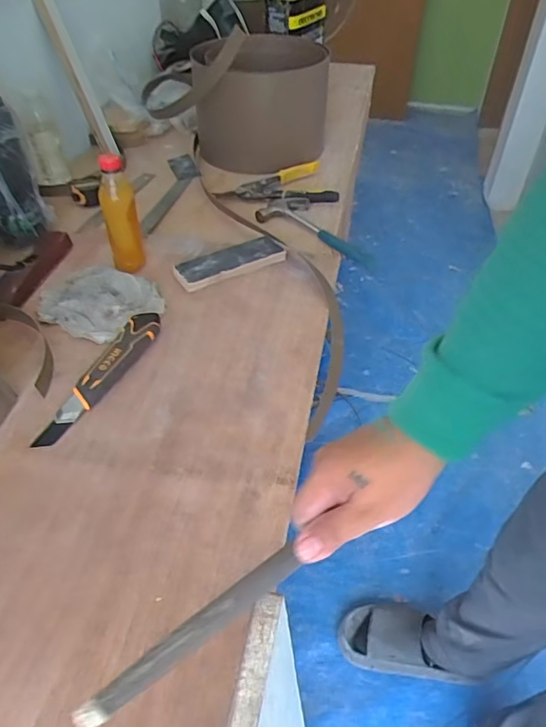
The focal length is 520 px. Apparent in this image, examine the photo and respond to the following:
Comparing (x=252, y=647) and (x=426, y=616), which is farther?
(x=426, y=616)

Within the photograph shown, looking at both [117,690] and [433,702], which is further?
[433,702]

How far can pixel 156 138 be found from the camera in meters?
1.225

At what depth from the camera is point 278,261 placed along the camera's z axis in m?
0.852

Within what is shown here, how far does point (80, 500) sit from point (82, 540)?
0.044 m

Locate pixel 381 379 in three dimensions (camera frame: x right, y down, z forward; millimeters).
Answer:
(320, 48, 1533)

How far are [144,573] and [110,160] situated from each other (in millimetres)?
544

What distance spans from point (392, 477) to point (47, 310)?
0.583m

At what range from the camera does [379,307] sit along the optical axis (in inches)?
69.34

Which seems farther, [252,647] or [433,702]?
[433,702]

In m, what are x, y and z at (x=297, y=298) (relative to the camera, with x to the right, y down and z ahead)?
(0.038, -0.098, 0.791)

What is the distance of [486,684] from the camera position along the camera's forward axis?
37.89 inches

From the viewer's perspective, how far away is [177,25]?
156.6cm

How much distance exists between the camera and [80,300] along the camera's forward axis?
74.4cm

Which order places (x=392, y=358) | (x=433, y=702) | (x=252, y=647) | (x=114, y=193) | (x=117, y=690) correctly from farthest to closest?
(x=392, y=358) → (x=433, y=702) → (x=114, y=193) → (x=252, y=647) → (x=117, y=690)

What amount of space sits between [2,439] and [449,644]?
2.630 ft

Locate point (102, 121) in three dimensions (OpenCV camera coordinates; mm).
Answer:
(-360, -511, 1102)

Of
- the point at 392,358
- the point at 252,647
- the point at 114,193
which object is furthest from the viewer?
the point at 392,358

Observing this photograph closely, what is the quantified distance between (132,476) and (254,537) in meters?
0.150

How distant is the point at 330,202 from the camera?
39.29 inches

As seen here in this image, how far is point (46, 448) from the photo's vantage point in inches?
23.36

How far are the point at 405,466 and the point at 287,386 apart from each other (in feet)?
1.010

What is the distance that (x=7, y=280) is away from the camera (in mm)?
805
